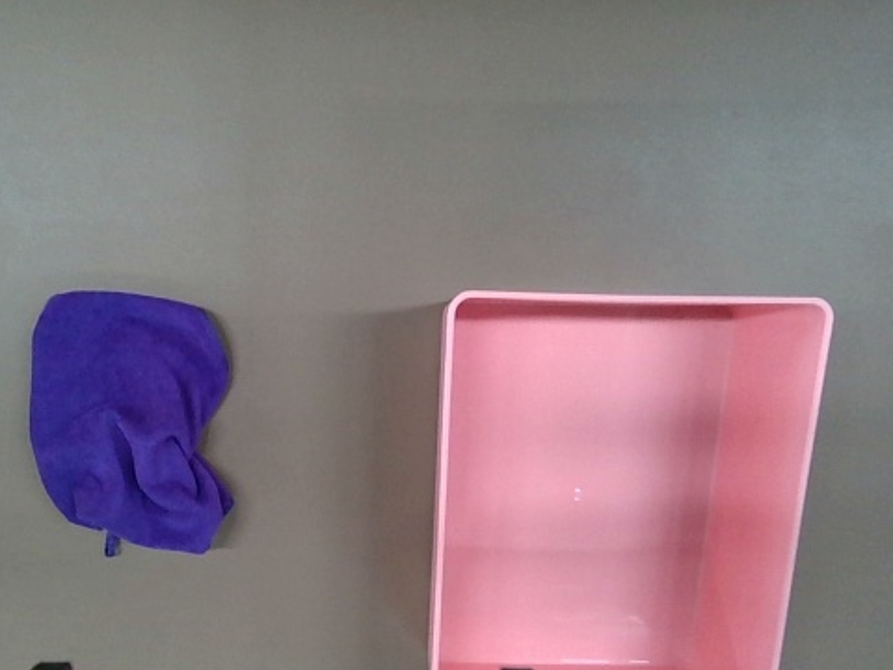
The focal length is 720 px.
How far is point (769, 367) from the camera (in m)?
0.506
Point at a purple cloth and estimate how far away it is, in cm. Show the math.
Pixel: (133, 423)
Endpoints: (128, 295), (133, 543)
Size in the image = sqrt((133 - 128)^2 + (543 - 295)^2) = 248 px
Physical size: about 18.9 cm
Depth = focal length * physical size / size in the image = 720 * 18.9 / 248 = 54.9 cm
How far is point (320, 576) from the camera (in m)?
0.595
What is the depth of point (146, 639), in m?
0.610
